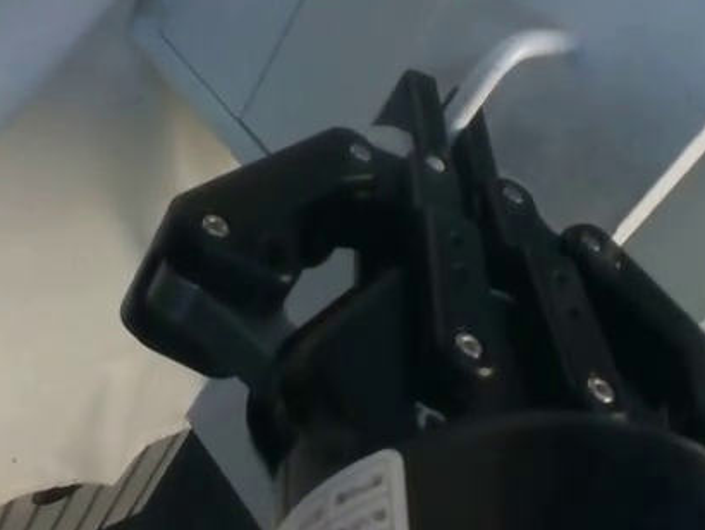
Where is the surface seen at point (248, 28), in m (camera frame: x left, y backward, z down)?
(0.051, -0.517, -0.117)

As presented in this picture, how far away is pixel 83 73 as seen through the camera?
1.884ft

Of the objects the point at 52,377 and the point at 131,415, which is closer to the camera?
the point at 52,377

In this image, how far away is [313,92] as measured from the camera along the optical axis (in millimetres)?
497

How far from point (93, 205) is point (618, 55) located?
40.5cm

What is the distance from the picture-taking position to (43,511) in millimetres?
1014

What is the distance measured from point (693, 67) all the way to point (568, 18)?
4.8 cm

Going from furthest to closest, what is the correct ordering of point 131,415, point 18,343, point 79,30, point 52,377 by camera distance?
1. point 131,415
2. point 52,377
3. point 18,343
4. point 79,30

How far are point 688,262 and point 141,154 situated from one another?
376 millimetres

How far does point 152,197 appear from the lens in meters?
0.708

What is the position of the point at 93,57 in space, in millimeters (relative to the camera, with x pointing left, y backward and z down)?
(142, -569, -114)

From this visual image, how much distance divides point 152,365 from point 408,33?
53.1cm

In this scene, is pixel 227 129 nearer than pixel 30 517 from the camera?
Yes

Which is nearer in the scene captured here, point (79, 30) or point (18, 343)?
point (79, 30)

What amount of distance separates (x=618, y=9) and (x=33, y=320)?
1.652 feet

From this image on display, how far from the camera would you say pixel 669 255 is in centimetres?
40.3

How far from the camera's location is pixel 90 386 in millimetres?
860

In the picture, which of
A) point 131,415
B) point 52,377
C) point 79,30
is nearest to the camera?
point 79,30

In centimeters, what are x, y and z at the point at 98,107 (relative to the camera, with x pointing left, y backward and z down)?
(14.8, -60.3, -9.2)

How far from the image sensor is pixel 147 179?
2.255ft

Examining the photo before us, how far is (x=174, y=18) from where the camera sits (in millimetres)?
551

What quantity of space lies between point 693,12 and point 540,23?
0.054 m

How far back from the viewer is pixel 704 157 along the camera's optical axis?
0.387 meters
